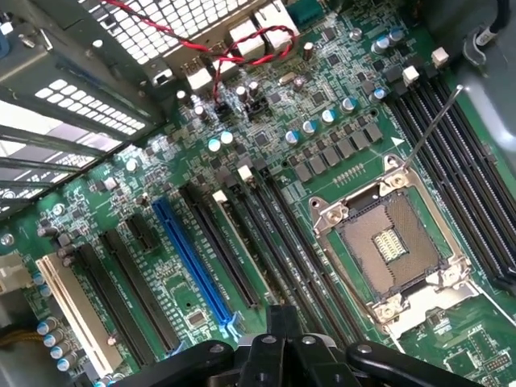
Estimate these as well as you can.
The open CPU socket is roughly 77 millimeters across.
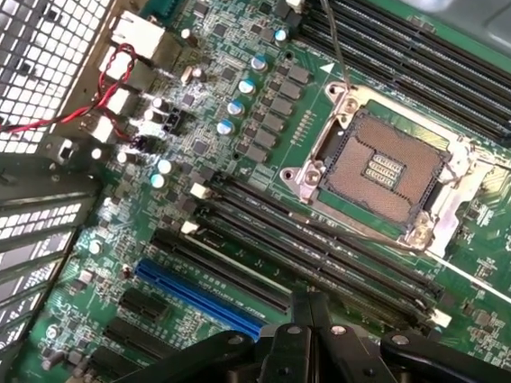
The bare processor socket is roughly 59 millimeters across.
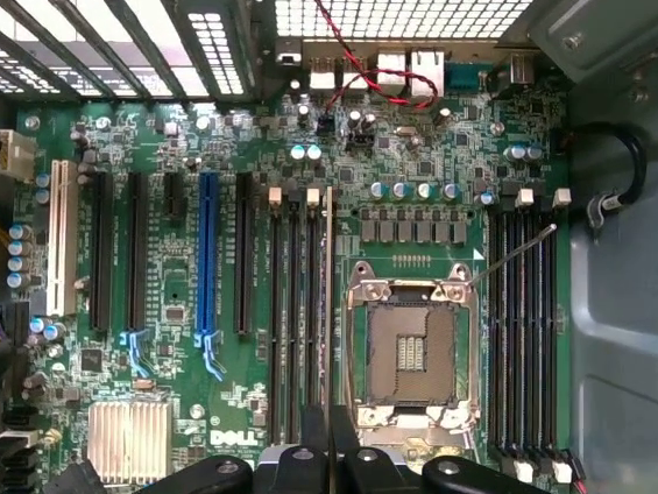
The silver heatsink is roughly 46 millimeters across.
